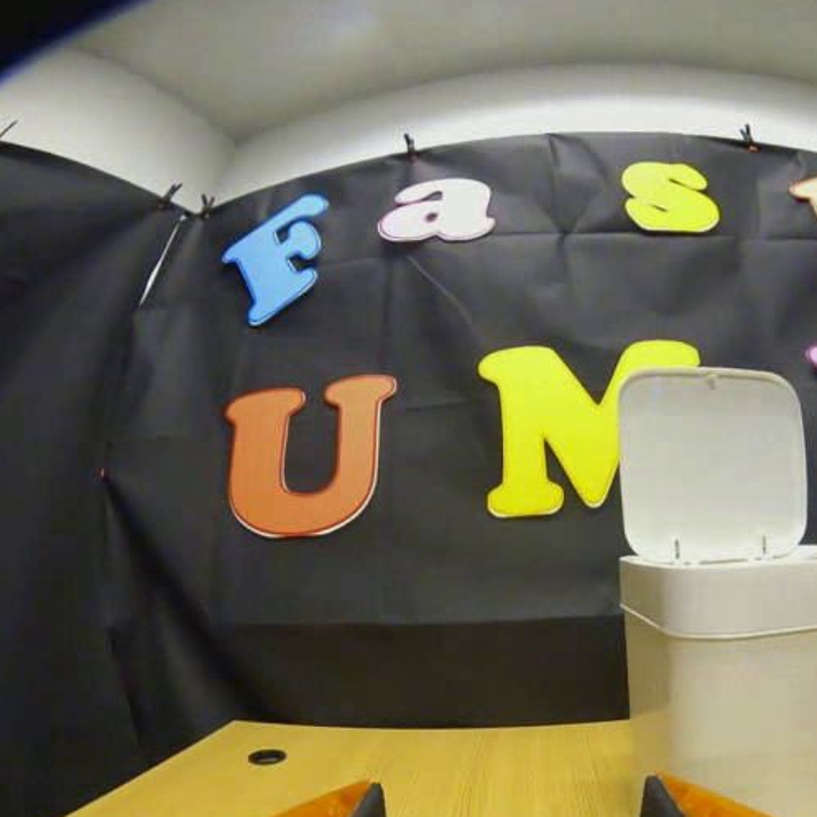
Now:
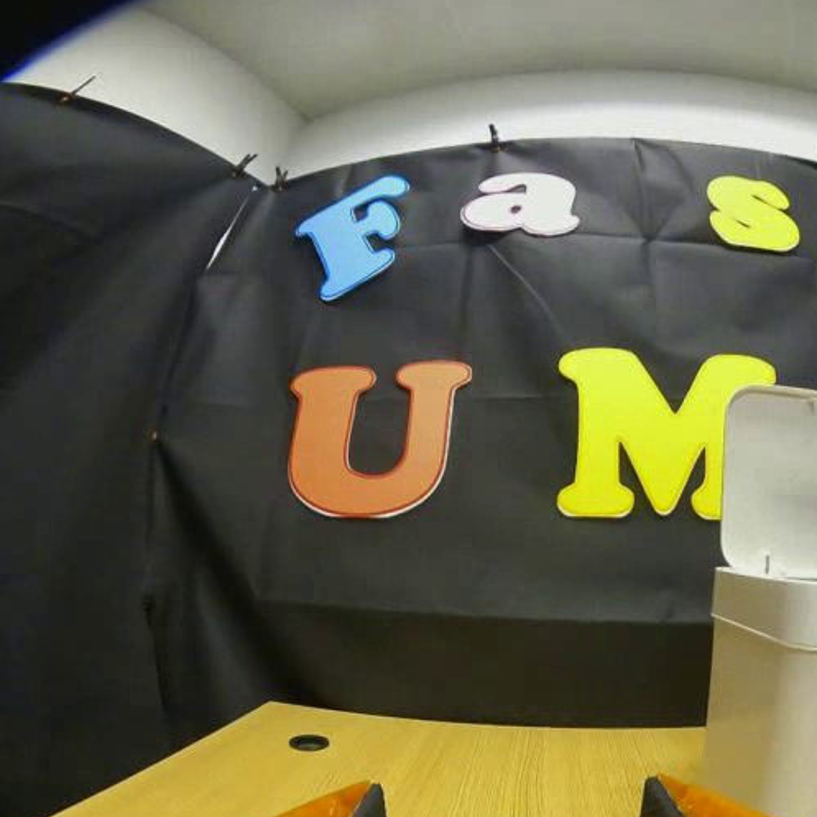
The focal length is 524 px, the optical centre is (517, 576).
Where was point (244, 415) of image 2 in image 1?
[184, 445]
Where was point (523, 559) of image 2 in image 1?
[458, 564]
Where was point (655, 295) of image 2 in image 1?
[573, 288]
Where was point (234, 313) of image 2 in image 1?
[169, 344]
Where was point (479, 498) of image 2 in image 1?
[411, 508]
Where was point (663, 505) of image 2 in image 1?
[593, 497]
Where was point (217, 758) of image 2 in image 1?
[182, 777]
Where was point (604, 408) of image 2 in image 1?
[526, 406]
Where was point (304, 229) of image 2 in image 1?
[230, 255]
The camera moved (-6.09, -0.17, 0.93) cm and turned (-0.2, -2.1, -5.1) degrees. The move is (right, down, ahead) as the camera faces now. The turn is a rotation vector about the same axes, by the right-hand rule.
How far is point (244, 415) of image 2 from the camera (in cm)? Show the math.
Match in image 1: (184, 445)
Lens distortion: too large to triangulate
Depth ≈ 72.7 cm
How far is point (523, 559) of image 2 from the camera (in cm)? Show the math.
Match in image 1: (458, 564)
Lens distortion: small
With the camera's turn undone = (458, 564) rotated by (0.2, 2.1, 5.1) degrees = (479, 558)
Shift in x = 479 − 523 = -44 px
Pixels from centre = 479 − 517 = -38 px
Depth = (focal length × move right − pixels from centre × move ahead) ÷ shift = (524 × (-6.09) − (-38) × 0.93) ÷ (-44) = (-3191.16 − (-35.34)) ÷ (-44) = -3155.82 ÷ (-44) = 71.7 cm
